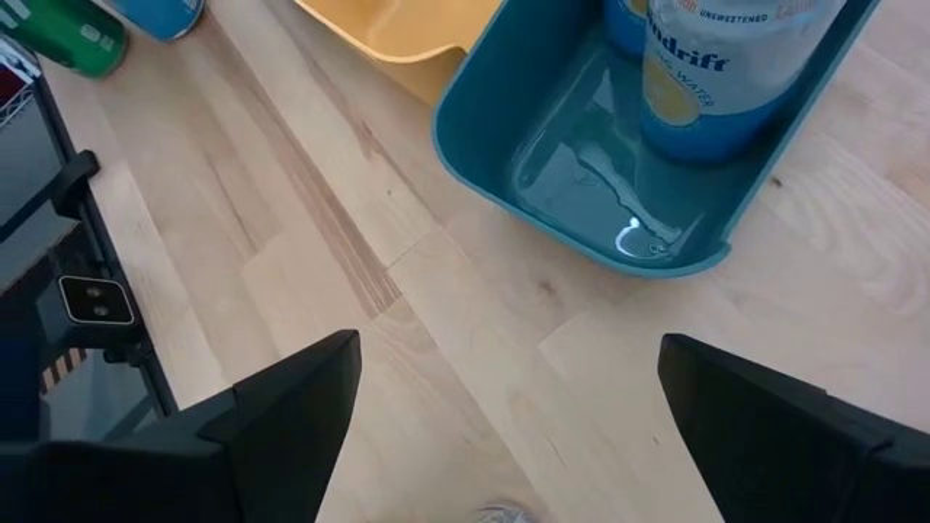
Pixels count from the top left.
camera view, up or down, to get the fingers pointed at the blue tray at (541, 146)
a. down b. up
b
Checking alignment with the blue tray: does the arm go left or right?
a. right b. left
a
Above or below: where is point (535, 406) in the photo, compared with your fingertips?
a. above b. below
b
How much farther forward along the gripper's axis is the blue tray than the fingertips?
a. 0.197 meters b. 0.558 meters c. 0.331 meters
a
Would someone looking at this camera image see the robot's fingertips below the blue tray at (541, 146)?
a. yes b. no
a
